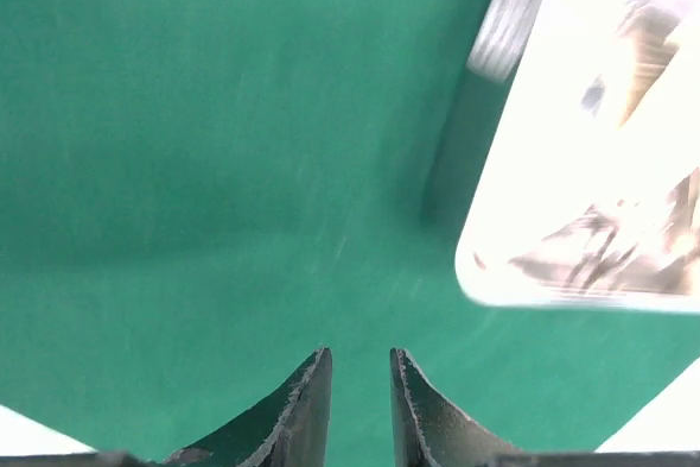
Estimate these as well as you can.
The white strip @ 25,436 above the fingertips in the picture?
no
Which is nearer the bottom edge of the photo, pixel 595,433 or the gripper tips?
pixel 595,433
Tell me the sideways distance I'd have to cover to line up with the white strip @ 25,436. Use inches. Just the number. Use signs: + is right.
-5.4
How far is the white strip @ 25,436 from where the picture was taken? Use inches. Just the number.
7.3
